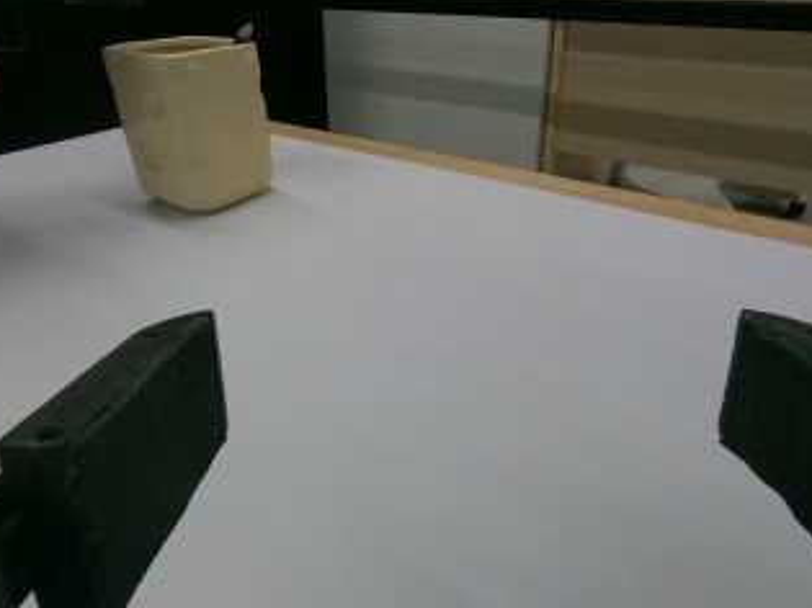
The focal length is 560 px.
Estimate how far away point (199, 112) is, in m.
0.369
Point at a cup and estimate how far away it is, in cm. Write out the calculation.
Location: (184, 78)
Edge pixels: (125, 133), (263, 114)
Size in pixels = √((263 − 125)² + (133 − 114)²) = 139 px
Physical size ≈ 9.6 cm
Depth = focal length × physical size / size in pixels = 560 × 9.6 / 139 = 38.7 cm
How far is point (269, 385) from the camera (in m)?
0.243
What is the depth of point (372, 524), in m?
0.182
